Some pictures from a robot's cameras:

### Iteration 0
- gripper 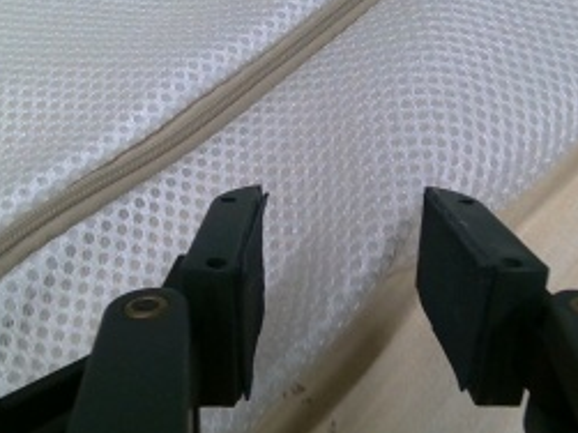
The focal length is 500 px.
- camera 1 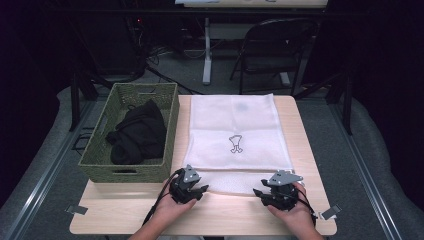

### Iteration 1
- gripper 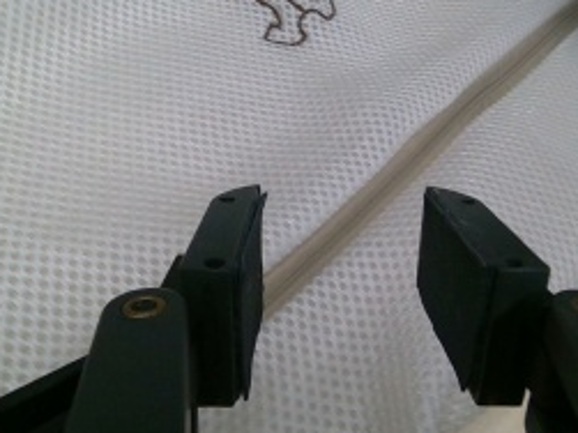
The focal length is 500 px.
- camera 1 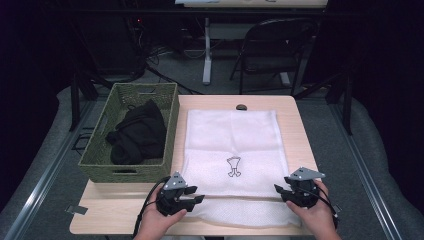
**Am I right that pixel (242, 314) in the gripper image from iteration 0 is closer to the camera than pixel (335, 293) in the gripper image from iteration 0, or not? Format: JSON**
{"answer": true}

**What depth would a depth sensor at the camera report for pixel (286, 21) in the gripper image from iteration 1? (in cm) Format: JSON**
{"answer_cm": 23}

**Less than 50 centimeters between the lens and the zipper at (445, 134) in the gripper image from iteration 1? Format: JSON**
{"answer": true}

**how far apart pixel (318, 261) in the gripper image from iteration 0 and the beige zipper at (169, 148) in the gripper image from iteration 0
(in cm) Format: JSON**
{"answer_cm": 5}

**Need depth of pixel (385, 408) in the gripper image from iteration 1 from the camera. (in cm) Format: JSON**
{"answer_cm": 15}

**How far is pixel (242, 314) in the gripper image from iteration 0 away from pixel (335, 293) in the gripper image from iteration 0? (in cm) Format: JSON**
{"answer_cm": 4}

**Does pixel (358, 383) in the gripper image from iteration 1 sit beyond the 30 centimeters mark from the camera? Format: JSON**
{"answer": false}

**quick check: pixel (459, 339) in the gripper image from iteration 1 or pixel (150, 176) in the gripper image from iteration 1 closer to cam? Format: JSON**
{"answer": "pixel (459, 339) in the gripper image from iteration 1"}

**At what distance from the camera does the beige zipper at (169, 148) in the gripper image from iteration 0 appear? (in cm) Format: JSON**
{"answer_cm": 13}

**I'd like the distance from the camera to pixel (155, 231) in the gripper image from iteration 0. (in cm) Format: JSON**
{"answer_cm": 12}

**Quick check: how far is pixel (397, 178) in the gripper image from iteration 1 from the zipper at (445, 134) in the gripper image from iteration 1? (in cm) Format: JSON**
{"answer_cm": 4}

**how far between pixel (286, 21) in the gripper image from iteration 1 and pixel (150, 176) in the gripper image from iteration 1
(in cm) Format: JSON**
{"answer_cm": 10}

